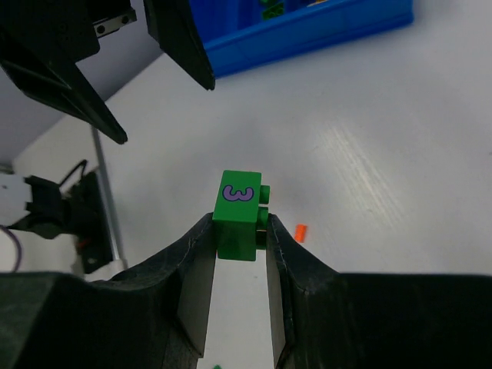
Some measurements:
**Tell me the actual length of the green lego brick at pixel x=240, y=215. In cm, please.**
4.3 centimeters

**Does the green lego brick at pixel x=240, y=215 stretch wider than 4 centimeters? Yes or no?**
no

**How far off is the green lego brick at pixel x=240, y=215 from whoever took this picture? In cm, please.**
13.1 centimeters

